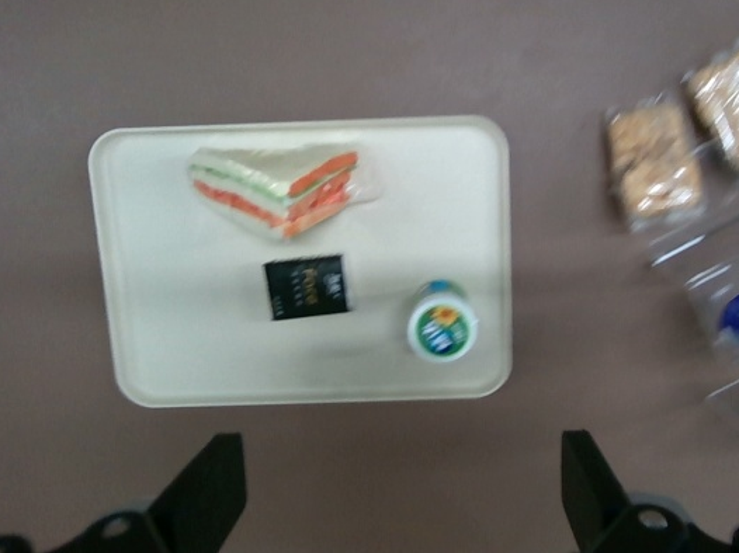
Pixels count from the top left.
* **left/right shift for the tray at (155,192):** 25.6 cm left
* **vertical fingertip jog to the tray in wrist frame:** 6.2 cm up
